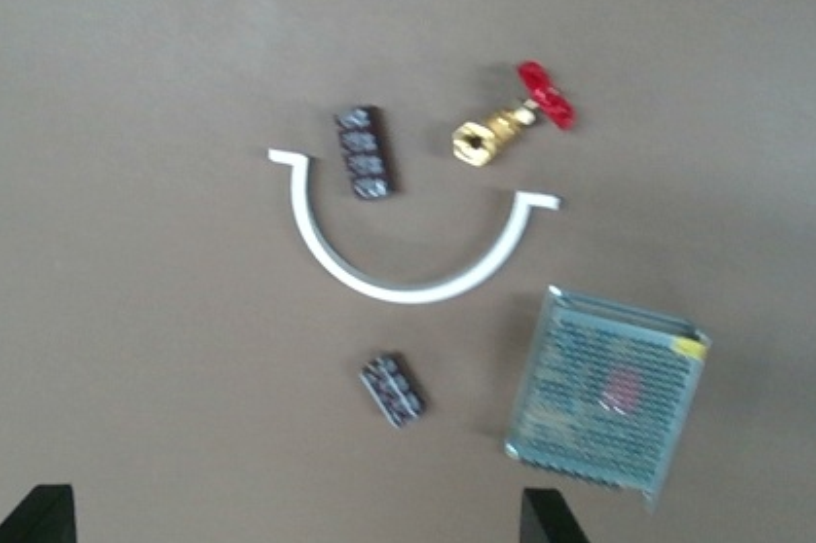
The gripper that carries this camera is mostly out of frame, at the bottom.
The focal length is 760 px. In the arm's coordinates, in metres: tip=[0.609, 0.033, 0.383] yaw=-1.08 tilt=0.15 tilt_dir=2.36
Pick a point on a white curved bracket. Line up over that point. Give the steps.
White curved bracket: at (526, 201)
Going straight down, the gripper lands at: (406, 258)
Gap right in the image ≈ 0.083 m
Gap up in the image ≈ 0.042 m
Image right, in the arm's axes = (cos(yaw), sin(yaw)) = (cos(-1.08), sin(-1.08)) = (0.471, -0.882)
Image up, in the arm's axes = (-sin(yaw), cos(yaw)) = (0.882, 0.471)
Move = gap right × image right + gap up × image up = 0.083 × (0.471, -0.882) + 0.042 × (0.882, 0.471) = (0.076, -0.053) m
Target = tip + move = (0.609, 0.033) + (0.076, -0.053) = (0.685, -0.020) m
Distance to move = √(0.076² + (-0.053)²) = 0.093 m
Already lined up (within 0.02 m)? 0.093 ≥ 0.02, so no
